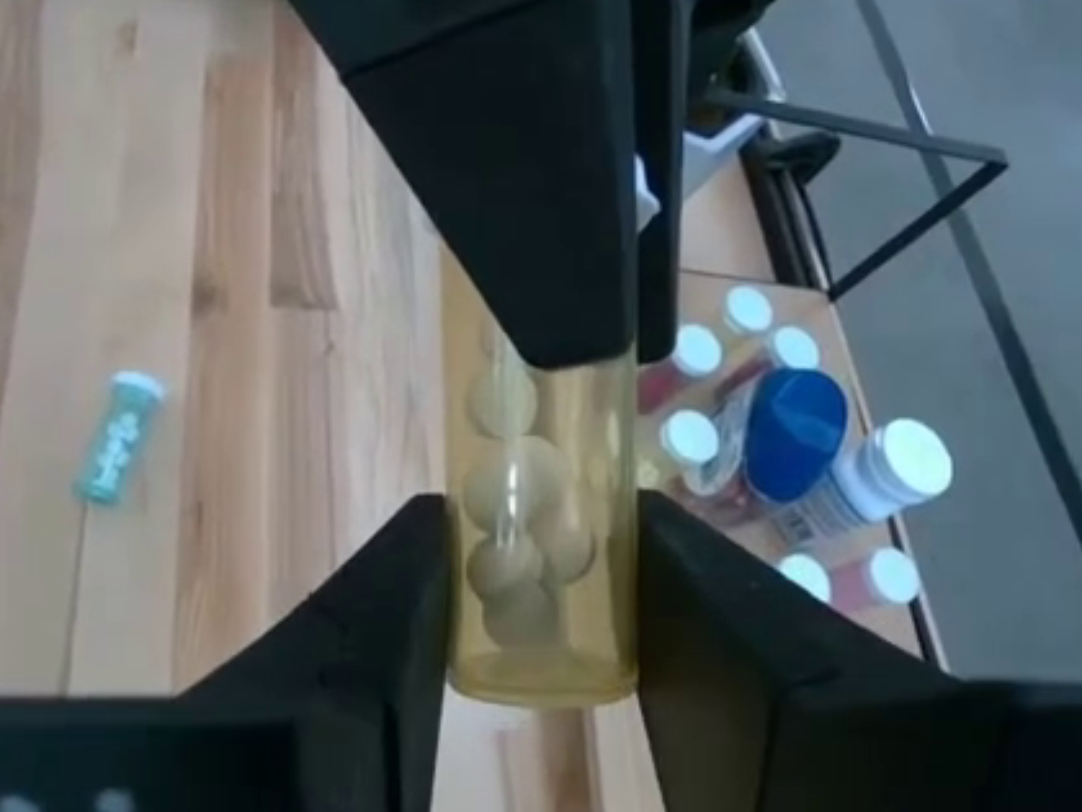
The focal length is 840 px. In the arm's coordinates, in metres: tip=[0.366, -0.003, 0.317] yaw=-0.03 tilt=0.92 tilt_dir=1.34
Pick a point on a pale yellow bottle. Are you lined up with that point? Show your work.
Pale yellow bottle: at (542, 563)
Going straight down, the gripper lands at: (527, 528)
Error right in the image ≈ -0.004 m
Error up in the image ≈ -0.009 m
Image right, in the arm's axes = (cos(yaw), sin(yaw)) = (cos(-0.03), sin(-0.03)) = (1.000, -0.030)
Image up, in the arm's axes = (-sin(yaw), cos(yaw)) = (0.030, 1.000)
Move = error right × image right + error up × image up = -0.004 × (1.000, -0.030) + (-0.009) × (0.030, 1.000) = (-0.004, -0.009) m
Target = tip + move = (0.366, -0.003) + (-0.004, -0.009) = (0.362, -0.012) m
Length of the move = √((-0.004)² + (-0.009)²) = 0.010 m
Lined up (within 0.02 m)? 0.010 < 0.02, so yes
